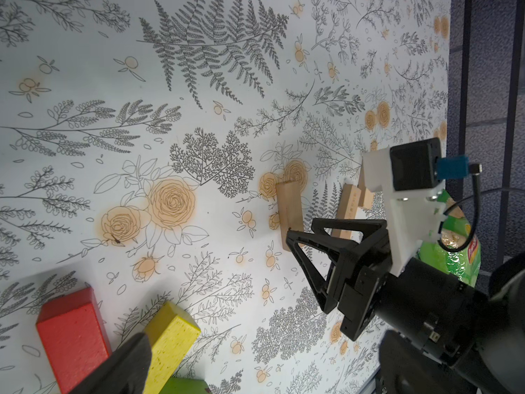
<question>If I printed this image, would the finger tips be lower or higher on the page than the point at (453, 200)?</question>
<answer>lower</answer>
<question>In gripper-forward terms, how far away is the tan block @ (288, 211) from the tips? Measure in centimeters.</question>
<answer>~17.4 cm</answer>
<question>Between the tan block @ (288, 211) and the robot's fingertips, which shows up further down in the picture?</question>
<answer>the robot's fingertips</answer>
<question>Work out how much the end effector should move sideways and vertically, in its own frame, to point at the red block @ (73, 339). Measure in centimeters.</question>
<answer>12.0 cm to the left, 4.9 cm down</answer>
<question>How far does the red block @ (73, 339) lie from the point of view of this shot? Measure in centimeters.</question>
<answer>~15.0 cm</answer>
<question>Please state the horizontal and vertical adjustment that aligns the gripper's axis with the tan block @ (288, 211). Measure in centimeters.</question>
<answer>3.1 cm to the right, 3.4 cm down</answer>
